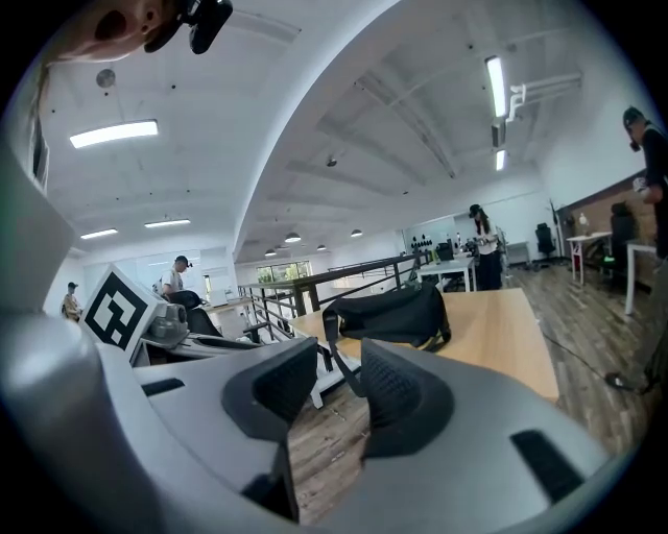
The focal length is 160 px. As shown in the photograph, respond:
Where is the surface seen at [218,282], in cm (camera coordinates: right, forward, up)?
(-388.2, 448.7, -63.5)

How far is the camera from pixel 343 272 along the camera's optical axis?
4.923 ft

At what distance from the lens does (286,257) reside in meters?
7.13

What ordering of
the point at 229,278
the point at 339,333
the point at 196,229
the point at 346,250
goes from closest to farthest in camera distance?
the point at 339,333 → the point at 196,229 → the point at 229,278 → the point at 346,250

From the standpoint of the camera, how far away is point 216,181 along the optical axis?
3120 mm

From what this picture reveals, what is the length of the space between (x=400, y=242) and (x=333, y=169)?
4.21m

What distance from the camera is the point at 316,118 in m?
0.90

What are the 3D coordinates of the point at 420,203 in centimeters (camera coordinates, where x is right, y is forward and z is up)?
(337.7, 566.2, 237.7)

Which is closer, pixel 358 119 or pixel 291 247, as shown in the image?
pixel 358 119

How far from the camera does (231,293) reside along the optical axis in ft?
15.17

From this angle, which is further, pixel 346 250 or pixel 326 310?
pixel 346 250

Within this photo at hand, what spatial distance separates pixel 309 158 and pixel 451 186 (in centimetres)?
496.3

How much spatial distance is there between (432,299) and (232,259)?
5.76m

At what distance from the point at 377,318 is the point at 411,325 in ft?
0.46

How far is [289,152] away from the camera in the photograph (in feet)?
4.02

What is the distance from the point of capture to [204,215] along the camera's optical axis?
400.7 cm

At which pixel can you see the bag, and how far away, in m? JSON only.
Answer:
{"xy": [391, 314], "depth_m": 0.535}

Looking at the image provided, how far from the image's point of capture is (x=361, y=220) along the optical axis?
7.45m
